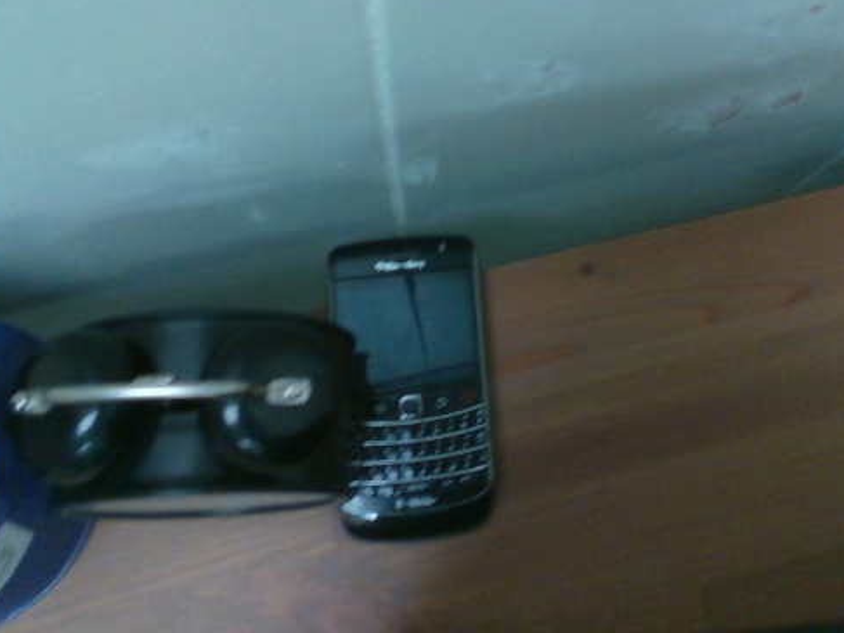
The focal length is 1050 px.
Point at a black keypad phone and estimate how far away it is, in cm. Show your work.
Location: (411, 382)
Edge pixels: (403, 239), (420, 522)
Size in the image = √((420 − 403)² + (522 − 239)²) = 284 px
Physical size ≈ 10.4 cm
Distance from the camera = focal length × physical size / size in the image = 1050 × 10.4 / 284 = 38.5 cm
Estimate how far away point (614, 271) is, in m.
0.415
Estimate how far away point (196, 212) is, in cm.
35.3
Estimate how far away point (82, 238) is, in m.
0.349
